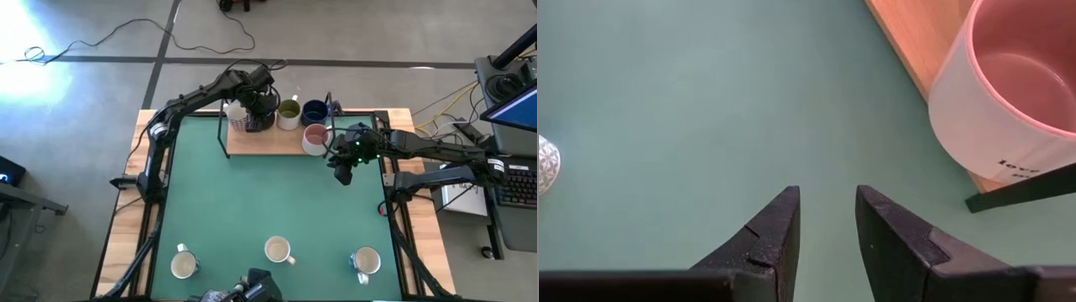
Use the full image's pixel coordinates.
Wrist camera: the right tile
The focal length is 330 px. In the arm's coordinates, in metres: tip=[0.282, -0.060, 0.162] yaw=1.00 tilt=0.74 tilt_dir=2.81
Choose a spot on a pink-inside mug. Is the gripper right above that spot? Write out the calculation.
Pink-inside mug: pixel (1047, 79)
Spot straight below the gripper: (862, 244)
Gap right in the image ≈ 0.132 m
Gap up in the image ≈ 0.098 m
Image right, in the arm's axes = (cos(yaw), sin(yaw)) = (cos(1.00), sin(1.00)) = (0.540, 0.841)
Image up, in the arm's axes = (-sin(yaw), cos(yaw)) = (-0.841, 0.540)
Move = gap right × image right + gap up × image up = 0.132 × (0.540, 0.841) + 0.098 × (-0.841, 0.540) = (-0.011, 0.164) m
New position = tip + move = (0.282, -0.060) + (-0.011, 0.164) = (0.271, 0.104) m
Distance to move = √((-0.011)² + 0.164²) = 0.164 m
Lined up (within 0.02 m)? 0.164 ≥ 0.02, so no
